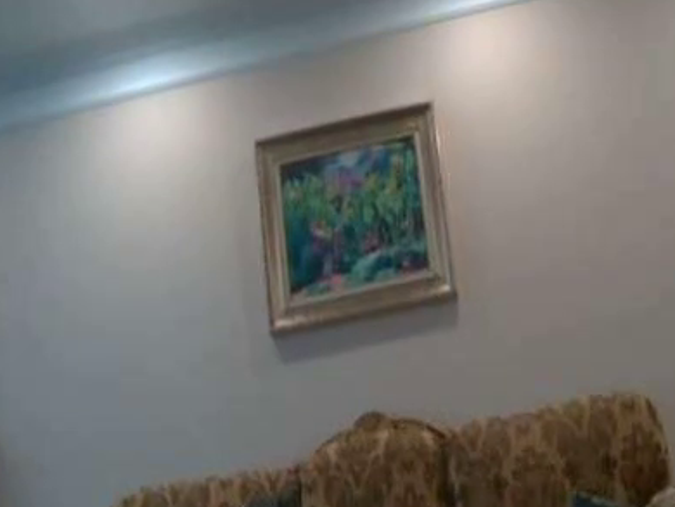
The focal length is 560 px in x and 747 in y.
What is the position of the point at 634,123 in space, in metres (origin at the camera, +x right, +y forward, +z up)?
(1.240, 2.271, 0.410)

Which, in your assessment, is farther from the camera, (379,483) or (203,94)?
(203,94)

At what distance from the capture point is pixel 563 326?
7.120ft

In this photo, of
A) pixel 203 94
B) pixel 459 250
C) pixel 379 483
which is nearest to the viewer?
pixel 379 483

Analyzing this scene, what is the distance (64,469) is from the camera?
242.7 cm

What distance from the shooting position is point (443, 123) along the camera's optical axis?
243.2 cm

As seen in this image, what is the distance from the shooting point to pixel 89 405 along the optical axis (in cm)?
246.8

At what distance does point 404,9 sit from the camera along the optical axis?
2.566m

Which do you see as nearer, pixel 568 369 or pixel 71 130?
pixel 568 369

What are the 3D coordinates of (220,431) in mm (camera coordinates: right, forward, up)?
(-474, 2342, -551)

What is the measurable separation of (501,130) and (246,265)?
116.5 cm

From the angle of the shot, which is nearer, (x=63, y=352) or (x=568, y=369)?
(x=568, y=369)

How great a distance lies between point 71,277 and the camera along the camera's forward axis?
2606 millimetres

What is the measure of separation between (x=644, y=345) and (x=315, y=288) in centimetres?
134.3

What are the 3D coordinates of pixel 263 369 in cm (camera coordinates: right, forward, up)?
(-29.9, 236.5, -36.3)

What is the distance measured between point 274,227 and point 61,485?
119.0 centimetres

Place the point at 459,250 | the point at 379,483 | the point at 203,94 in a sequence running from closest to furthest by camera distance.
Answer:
the point at 379,483
the point at 459,250
the point at 203,94

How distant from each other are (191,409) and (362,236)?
35.15 inches

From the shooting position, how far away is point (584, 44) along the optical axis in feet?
7.811

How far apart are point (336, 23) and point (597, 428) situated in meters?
1.699

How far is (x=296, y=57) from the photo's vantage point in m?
2.625

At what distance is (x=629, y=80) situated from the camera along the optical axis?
231.2 cm

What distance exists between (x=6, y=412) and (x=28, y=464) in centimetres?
20.5
